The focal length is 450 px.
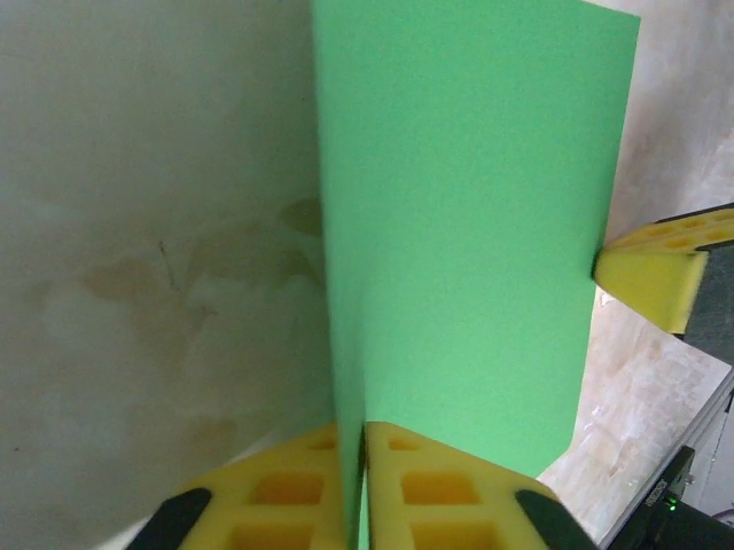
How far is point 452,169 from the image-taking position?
12.0 centimetres

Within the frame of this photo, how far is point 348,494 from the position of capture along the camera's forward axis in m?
0.063

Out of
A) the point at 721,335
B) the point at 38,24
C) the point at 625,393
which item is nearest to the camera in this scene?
the point at 38,24

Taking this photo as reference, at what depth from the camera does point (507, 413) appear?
0.576 ft

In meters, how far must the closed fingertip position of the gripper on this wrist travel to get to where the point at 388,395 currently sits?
0.031

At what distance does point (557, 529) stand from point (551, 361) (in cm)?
14.6

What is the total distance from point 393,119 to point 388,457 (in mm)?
72

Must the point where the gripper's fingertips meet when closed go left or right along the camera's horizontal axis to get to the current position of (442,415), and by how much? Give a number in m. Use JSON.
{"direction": "right", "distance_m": 0.026}

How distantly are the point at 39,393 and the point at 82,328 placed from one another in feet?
0.038

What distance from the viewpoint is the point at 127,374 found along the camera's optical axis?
77mm

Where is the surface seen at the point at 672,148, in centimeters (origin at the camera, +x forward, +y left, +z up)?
(22.2, -15.6, 6.5)

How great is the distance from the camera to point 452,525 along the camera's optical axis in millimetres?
58

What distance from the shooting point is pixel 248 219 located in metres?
0.084

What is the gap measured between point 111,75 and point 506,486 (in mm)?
83

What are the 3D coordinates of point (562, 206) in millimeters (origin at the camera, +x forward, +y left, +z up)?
(163, -74, 26)

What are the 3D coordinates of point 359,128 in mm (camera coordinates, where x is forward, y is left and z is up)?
(97, 0, 32)

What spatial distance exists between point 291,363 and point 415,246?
1.72 inches

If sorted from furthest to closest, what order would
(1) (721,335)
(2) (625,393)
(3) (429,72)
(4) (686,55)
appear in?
(2) (625,393), (4) (686,55), (1) (721,335), (3) (429,72)

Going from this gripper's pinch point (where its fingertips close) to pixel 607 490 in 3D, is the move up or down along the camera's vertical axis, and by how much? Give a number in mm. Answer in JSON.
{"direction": "down", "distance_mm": 113}

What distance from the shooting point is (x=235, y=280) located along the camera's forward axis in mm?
86

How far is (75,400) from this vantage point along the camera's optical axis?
0.238ft

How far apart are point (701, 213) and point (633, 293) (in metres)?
0.053

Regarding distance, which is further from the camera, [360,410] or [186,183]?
[360,410]

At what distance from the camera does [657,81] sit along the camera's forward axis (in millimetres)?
190

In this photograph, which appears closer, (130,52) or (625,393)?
(130,52)

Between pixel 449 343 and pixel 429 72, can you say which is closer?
pixel 429 72

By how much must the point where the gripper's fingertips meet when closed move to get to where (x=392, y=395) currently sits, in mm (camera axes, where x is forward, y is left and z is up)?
(32, -8, 2)
